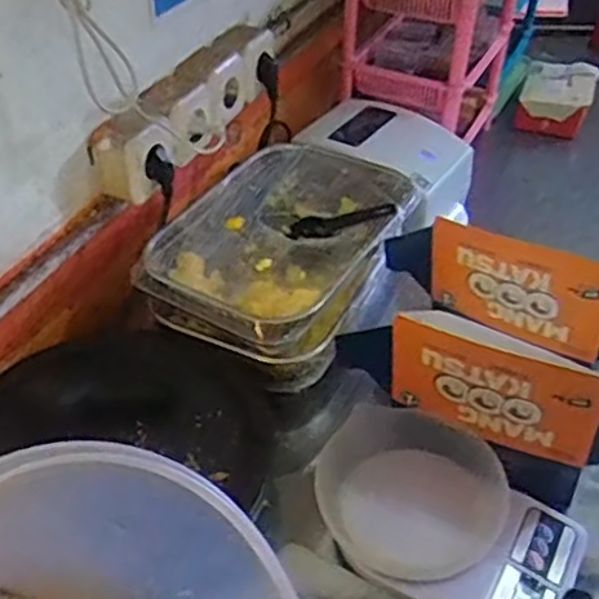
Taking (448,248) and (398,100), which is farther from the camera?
(398,100)

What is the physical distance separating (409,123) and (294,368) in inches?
18.05

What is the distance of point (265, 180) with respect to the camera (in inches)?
37.66

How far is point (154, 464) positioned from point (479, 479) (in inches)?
14.40

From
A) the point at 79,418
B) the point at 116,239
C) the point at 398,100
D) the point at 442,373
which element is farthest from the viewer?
the point at 398,100

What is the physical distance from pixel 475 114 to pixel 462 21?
29.0 cm

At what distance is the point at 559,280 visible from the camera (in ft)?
2.360

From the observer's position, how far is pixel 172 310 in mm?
804

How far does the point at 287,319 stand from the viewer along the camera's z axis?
0.733 meters

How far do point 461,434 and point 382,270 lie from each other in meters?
0.222

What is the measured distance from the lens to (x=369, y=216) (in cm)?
86.1

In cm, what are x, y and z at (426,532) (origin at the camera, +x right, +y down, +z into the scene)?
(10.6, 19.4, 65.6)

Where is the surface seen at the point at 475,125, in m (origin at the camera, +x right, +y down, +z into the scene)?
(0.327, -0.323, 1.425)

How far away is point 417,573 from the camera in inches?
25.10

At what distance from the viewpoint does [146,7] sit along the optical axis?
2.710 ft

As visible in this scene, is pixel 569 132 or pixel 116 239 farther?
pixel 569 132

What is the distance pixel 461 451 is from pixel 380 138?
0.517 meters

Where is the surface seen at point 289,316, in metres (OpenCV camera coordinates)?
(-0.009, 0.016, 0.737)

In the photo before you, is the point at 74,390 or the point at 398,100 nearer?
the point at 74,390

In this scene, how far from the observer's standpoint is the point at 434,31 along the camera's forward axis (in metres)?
1.173

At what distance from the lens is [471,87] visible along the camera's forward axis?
1.323m

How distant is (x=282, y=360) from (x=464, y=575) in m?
0.264

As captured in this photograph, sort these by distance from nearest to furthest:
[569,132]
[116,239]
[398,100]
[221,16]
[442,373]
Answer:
[442,373], [116,239], [221,16], [398,100], [569,132]
